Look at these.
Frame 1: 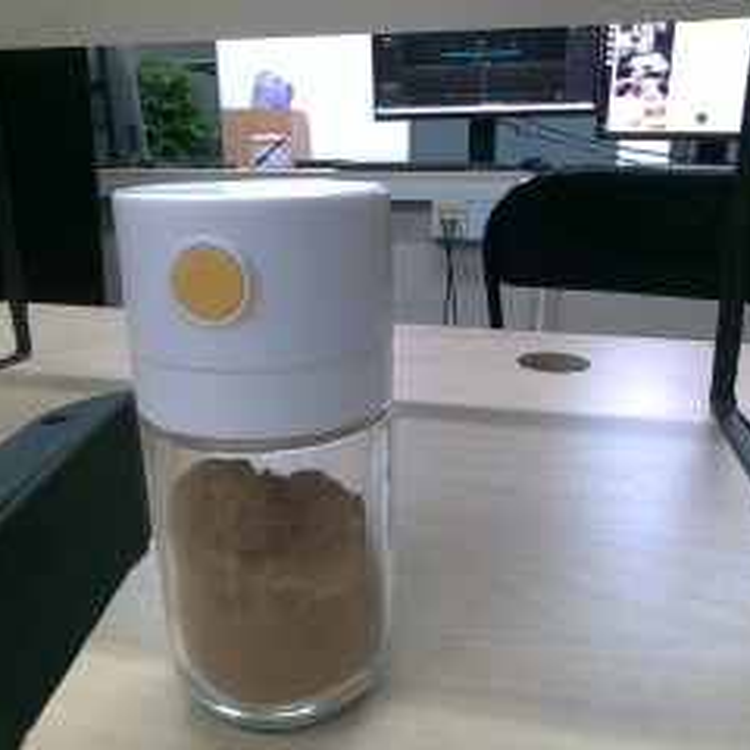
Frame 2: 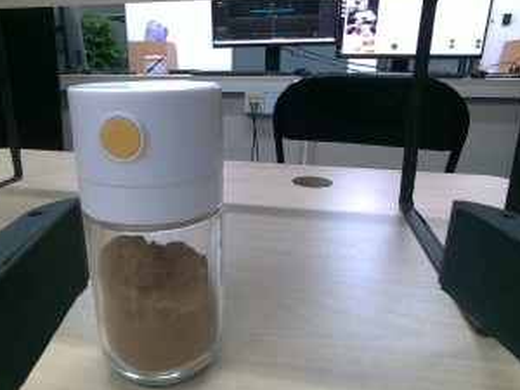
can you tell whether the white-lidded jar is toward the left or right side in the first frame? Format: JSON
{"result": "left"}
